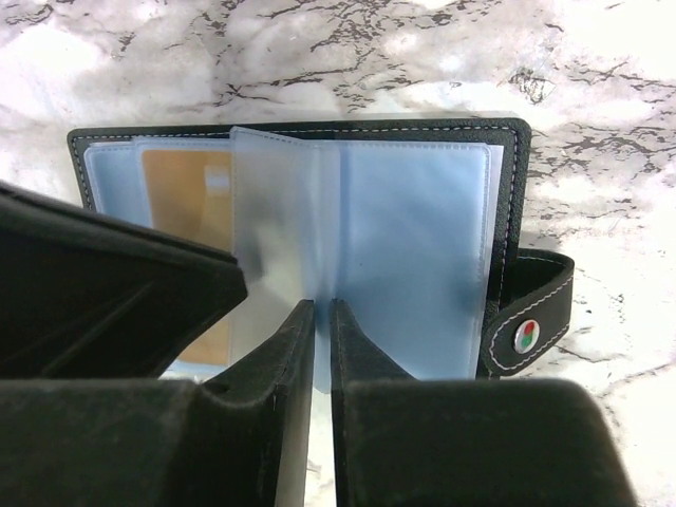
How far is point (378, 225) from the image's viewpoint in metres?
0.133

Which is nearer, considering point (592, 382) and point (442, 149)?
point (442, 149)

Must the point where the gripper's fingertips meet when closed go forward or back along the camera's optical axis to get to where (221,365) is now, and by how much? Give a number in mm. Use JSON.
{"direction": "forward", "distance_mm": 19}

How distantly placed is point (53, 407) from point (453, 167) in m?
0.110

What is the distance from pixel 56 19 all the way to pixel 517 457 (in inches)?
7.32

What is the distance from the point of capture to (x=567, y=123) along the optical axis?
118 millimetres

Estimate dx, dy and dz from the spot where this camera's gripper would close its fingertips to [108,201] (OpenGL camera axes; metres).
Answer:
(-0.079, 0.040, -0.002)

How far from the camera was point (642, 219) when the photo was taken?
4.84 inches

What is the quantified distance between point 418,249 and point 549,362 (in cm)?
6.6

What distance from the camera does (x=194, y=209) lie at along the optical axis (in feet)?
0.476

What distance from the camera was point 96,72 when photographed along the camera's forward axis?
146 millimetres

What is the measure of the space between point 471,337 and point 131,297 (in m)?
0.103

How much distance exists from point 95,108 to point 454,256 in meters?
0.139

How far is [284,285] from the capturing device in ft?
0.485

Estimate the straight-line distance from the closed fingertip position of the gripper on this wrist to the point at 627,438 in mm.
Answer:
121

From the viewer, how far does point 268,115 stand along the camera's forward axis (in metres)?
0.138

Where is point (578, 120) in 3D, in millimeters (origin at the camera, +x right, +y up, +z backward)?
(68, 39, -118)

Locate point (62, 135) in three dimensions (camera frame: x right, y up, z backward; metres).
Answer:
(-0.108, 0.047, -0.159)

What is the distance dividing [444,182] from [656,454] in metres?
0.130

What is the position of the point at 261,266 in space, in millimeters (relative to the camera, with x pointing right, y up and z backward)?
(-28, -4, -147)

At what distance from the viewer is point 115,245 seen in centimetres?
9.8

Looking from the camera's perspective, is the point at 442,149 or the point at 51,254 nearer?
the point at 51,254

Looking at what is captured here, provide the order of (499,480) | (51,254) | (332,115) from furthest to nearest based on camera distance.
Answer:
(332,115), (51,254), (499,480)

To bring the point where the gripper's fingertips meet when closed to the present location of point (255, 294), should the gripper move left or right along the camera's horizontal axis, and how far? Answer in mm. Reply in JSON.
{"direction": "left", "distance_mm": 25}

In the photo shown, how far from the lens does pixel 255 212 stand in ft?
0.460

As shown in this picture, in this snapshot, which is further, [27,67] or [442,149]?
[27,67]

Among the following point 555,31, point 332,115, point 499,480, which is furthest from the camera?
point 332,115
